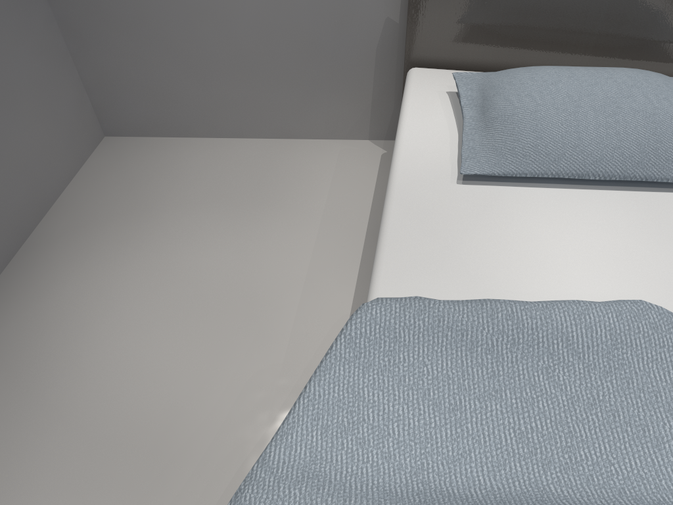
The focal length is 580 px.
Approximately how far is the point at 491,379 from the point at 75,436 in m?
1.14

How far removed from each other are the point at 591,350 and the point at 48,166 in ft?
6.22

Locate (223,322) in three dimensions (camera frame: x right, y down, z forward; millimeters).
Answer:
(-353, 218, 1816)

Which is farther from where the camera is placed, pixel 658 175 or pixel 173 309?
pixel 173 309

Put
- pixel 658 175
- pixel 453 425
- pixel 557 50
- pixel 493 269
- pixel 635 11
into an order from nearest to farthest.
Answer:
1. pixel 453 425
2. pixel 493 269
3. pixel 658 175
4. pixel 635 11
5. pixel 557 50

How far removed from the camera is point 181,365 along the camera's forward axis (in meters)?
1.72

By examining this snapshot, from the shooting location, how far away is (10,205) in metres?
1.97

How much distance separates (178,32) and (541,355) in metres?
1.63

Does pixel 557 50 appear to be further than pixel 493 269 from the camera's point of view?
Yes

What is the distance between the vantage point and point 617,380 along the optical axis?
3.77ft

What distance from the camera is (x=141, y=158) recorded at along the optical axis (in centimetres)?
234

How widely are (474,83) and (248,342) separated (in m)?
1.03

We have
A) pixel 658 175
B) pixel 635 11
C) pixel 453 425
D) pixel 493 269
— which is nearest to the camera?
pixel 453 425

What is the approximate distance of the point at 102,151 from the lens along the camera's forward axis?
2.37 m

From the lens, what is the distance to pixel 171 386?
5.51ft

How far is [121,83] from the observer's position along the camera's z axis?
223 centimetres

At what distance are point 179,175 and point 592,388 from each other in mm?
1673

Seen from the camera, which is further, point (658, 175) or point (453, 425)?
point (658, 175)

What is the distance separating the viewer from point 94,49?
2.12 m

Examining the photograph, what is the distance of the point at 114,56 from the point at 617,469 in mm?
2041

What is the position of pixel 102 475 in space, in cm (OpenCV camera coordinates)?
(-61, 58, 152)

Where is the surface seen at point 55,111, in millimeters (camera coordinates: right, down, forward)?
(-1018, -511, 2112)

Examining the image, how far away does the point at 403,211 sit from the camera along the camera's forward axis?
1.51 meters
